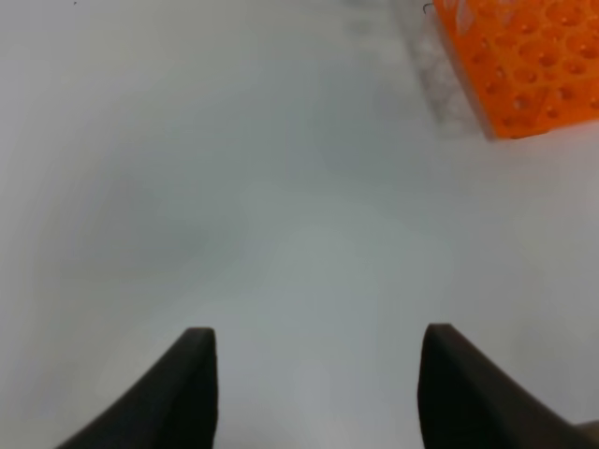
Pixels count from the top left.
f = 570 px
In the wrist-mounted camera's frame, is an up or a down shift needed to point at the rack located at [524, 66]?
up
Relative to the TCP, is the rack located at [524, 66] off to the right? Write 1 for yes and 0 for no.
1
